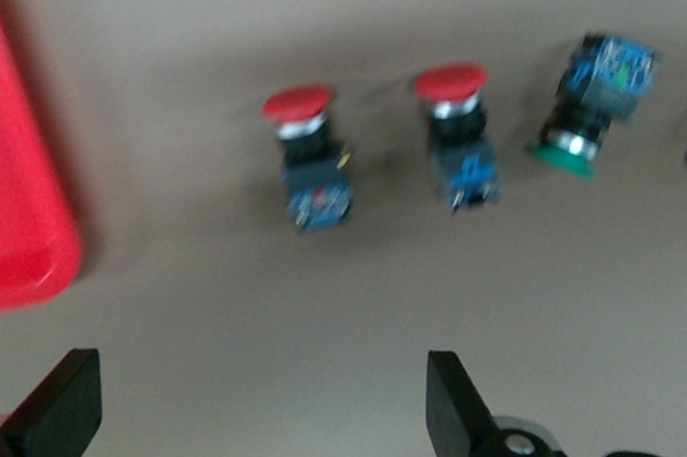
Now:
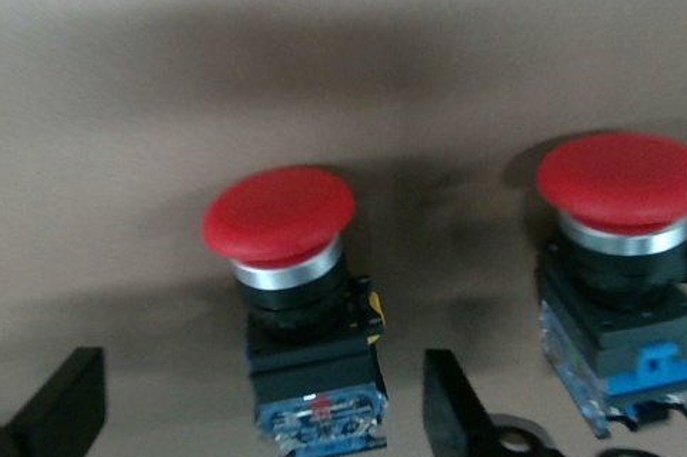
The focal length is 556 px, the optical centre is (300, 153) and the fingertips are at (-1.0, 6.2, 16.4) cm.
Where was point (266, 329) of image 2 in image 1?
[292, 158]
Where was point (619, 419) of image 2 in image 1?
[461, 205]
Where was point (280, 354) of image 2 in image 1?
[297, 167]
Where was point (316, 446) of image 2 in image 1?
[317, 221]
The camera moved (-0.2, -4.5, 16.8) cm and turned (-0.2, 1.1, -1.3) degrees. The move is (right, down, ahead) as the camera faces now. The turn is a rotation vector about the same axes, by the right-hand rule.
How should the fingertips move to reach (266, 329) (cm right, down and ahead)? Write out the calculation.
Match in image 1: (292, 158)
Lens distortion: small
Without the rotation = (292, 158) rotated by (0.2, -1.1, 1.3) degrees = (281, 156)
Disparity in y = 156 - 329 = -173 px
Pixels from centre = 156 - 153 = 3 px
Depth = (focal length * move down - pixels from centre * move ahead) / disparity = (556 * (-4.5) - 3 * 16.8) / (-173) = (-2502 - 50.4) / (-173) = -2552.4 / (-173) = 14.8 cm
Right of the camera = (x - centre x) * depth / focal length = (266 - 300) * 14.8 / 556 = -0.9 cm
Down from the camera = (y - centre y) * depth / focal length = (329 - 153) * 14.8 / 556 = 4.7 cm
Offset = (right, down, depth) - fingertips = (-0.9, 4.7, 14.8) - (-1.0, 6.2, 16.4) = (0.1, -1.5, -1.6) cm
If I closed now, would that point be between the fingertips? maybe
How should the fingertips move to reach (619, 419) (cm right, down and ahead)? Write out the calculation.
Match in image 1: (461, 205)
Lens distortion: small
Without the rotation = (461, 205) rotated by (0.2, -1.1, 1.3) degrees = (448, 206)
Disparity in y = 206 - 419 = -213 px
Pixels from centre = 206 - 153 = 53 px
Depth = (focal length * move down - pixels from centre * move ahead) / disparity = (556 * (-4.5) - 53 * 16.8) / (-213) = (-2502 - 890.4) / (-213) = -3392.4 / (-213) = 15.9 cm
Right of the camera ≈ 9.3 cm
Down from the camera ≈ 7.7 cm
Offset = (right, down, depth) - fingertips = (9.3, 7.7, 15.9) - (-1.0, 6.2, 16.4) = (10.3, 1.5, -0.5) cm
If I closed now, would that point be between the fingertips? no
